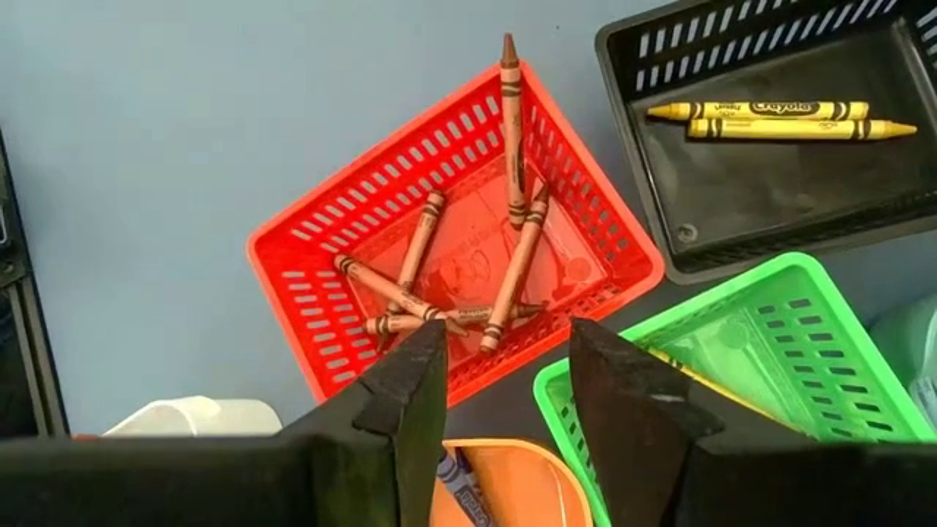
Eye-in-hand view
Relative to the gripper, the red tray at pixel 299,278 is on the left.
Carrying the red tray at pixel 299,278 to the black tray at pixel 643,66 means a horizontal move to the right in the frame.
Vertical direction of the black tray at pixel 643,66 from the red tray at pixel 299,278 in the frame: up
